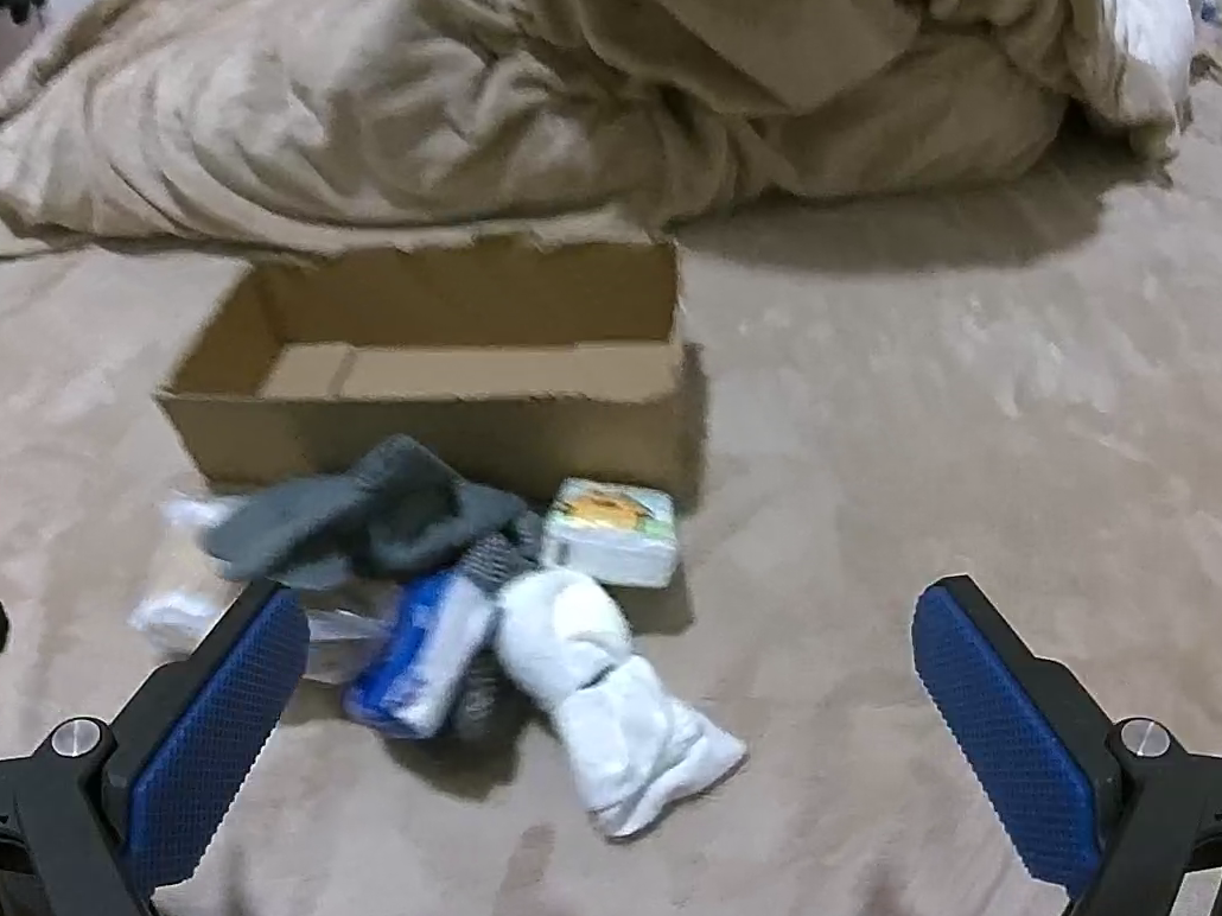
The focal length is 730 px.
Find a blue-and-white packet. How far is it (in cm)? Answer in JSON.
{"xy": [422, 655], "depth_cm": 21.0}
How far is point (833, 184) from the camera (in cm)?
50.2
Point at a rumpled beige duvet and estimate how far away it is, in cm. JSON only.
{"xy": [600, 44], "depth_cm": 44.3}
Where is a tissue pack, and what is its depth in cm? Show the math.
Location: (612, 530)
Opposite edges: (545, 526), (678, 543)
Apparent size = sqrt((678 - 545)^2 + (543 - 526)^2) = 134 px
True size ≈ 4.7 cm
Depth = focal length * true size / apparent size = 730 * 4.7 / 134 = 25.6 cm
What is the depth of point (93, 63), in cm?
61.4
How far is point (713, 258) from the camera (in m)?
0.473
